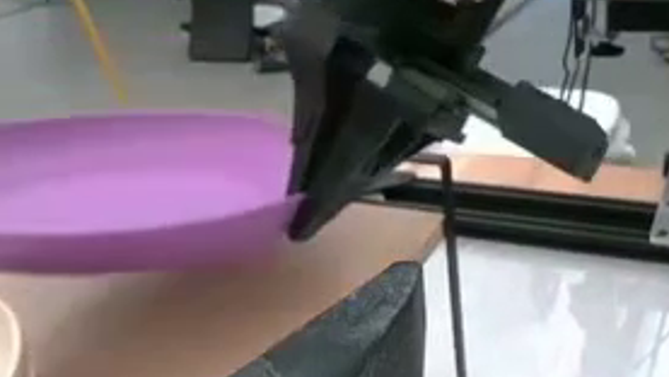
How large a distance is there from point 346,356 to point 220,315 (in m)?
0.29

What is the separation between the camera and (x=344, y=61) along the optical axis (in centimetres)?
29.8

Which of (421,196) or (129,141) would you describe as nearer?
(129,141)

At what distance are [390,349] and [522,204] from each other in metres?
0.63

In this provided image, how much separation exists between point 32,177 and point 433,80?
0.20m

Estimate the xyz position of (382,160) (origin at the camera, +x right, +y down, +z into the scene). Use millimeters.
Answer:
(20, -11, 315)

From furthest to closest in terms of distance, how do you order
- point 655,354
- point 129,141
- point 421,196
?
point 421,196 > point 655,354 > point 129,141

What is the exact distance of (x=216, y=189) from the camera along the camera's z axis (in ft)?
1.29

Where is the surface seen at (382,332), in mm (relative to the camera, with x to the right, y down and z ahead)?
(5, 15, 85)

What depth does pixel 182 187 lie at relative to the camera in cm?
39.6

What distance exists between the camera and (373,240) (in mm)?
406

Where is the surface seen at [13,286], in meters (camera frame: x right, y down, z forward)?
(-0.153, 0.048, 0.423)

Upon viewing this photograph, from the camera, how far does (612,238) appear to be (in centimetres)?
62.1

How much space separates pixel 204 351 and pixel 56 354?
0.06 metres

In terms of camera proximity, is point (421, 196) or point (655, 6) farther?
point (655, 6)

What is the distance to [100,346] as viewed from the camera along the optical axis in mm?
359

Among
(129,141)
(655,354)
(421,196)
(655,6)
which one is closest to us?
(129,141)

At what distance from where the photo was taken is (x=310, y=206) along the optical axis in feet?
1.04

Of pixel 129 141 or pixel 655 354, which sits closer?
pixel 129 141

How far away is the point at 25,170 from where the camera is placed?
15.27 inches

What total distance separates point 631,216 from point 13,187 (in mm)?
482

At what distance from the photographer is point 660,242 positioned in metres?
0.60

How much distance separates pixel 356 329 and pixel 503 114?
204 millimetres
